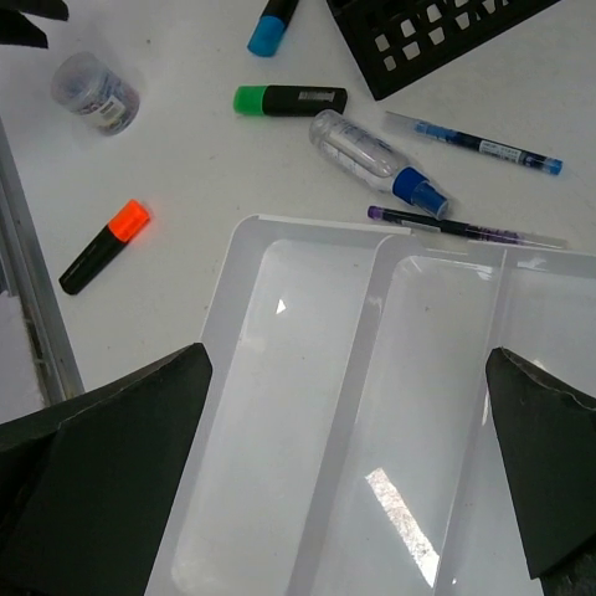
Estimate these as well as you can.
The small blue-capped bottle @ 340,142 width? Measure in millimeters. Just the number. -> 31
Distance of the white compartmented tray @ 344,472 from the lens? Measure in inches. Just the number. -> 12.5
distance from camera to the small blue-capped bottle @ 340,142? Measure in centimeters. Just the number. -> 36.3
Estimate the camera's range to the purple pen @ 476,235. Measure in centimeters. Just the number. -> 33.2
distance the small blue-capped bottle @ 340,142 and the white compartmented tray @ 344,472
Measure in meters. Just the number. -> 0.236
